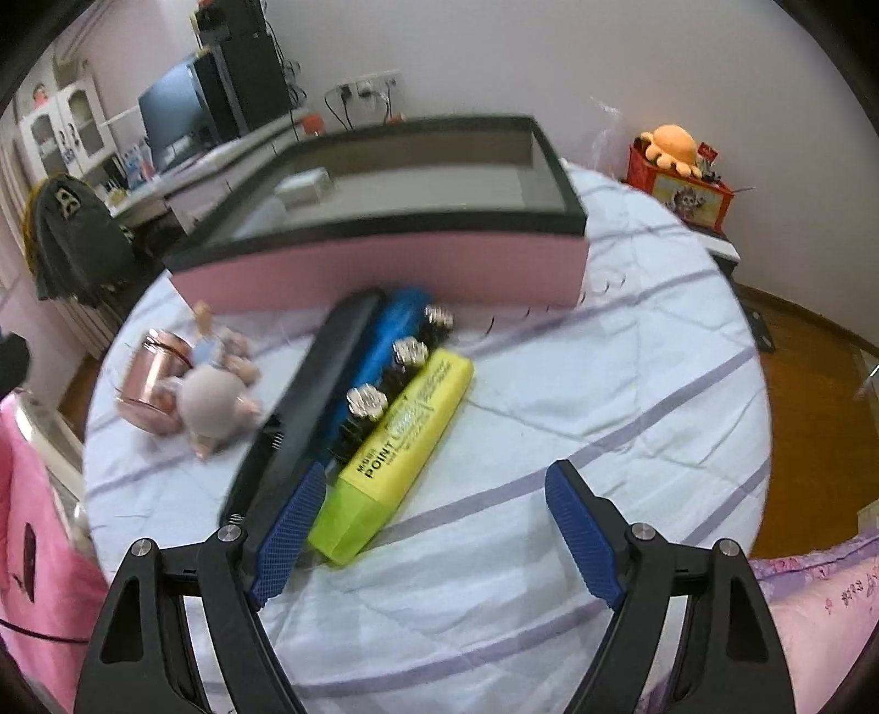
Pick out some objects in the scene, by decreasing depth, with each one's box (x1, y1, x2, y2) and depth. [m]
red box: [626, 138, 734, 233]; 0.685 m
orange octopus plush: [640, 125, 702, 179]; 0.616 m
blue pen: [319, 288, 431, 448]; 0.169 m
black hair clip: [415, 305, 454, 352]; 0.165 m
rose gold jar: [116, 330, 192, 434]; 0.156 m
small plush toy: [192, 301, 259, 386]; 0.149 m
black hair clip: [379, 336, 429, 402]; 0.149 m
small plush toy: [163, 364, 261, 460]; 0.141 m
black hair clip: [329, 384, 389, 466]; 0.133 m
yellow highlighter: [308, 348, 474, 566]; 0.119 m

